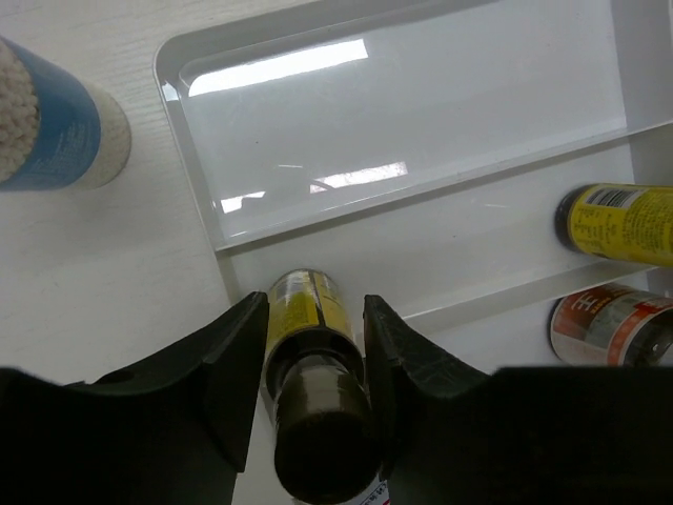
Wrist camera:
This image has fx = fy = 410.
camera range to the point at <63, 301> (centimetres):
24
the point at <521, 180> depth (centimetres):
26
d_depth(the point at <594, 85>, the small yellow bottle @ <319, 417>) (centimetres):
16
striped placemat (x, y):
striped placemat not found
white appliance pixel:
not in frame
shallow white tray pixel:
<194, 157>
